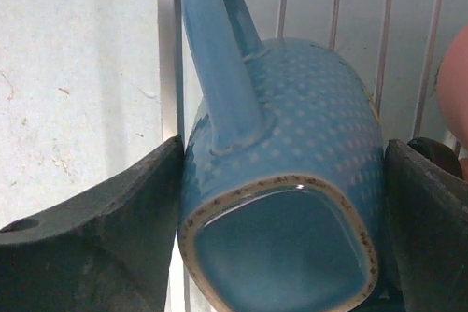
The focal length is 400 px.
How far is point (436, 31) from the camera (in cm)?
23.3
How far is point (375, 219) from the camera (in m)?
0.107
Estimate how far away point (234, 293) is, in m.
0.109
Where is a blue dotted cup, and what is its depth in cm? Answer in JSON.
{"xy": [279, 215], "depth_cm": 10.0}
